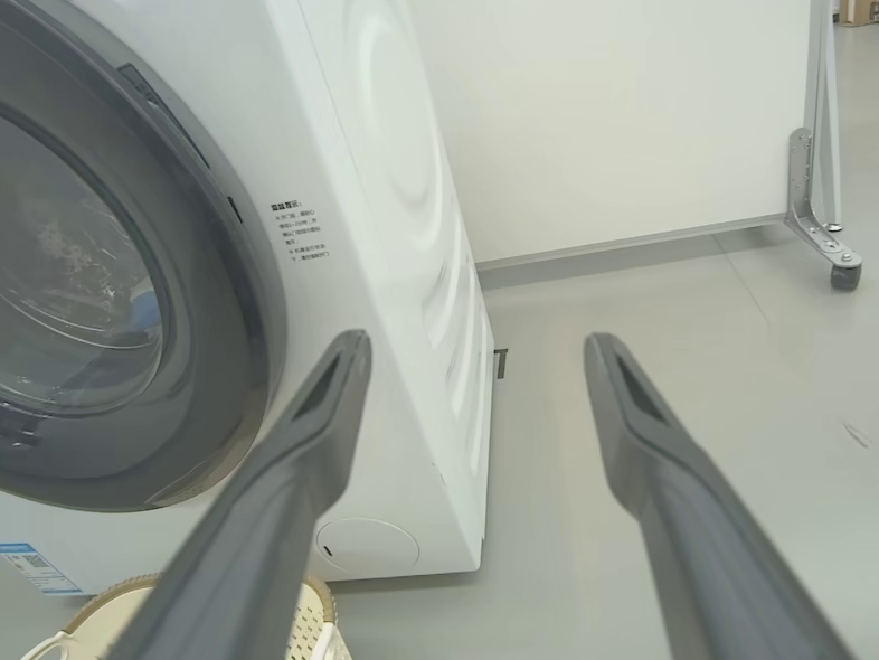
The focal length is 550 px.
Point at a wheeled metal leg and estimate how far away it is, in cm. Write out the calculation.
Pixel: (801, 220)
Edge pixels: (789, 155), (843, 290)
Apparent size = sqrt((843 - 789)^2 + (290 - 155)^2) = 145 px
Real size: about 24.9 cm
Depth = focal length * real size / apparent size = 550 * 24.9 / 145 = 94.4 cm
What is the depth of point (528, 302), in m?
1.115
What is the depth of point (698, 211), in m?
1.009
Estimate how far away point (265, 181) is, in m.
0.368
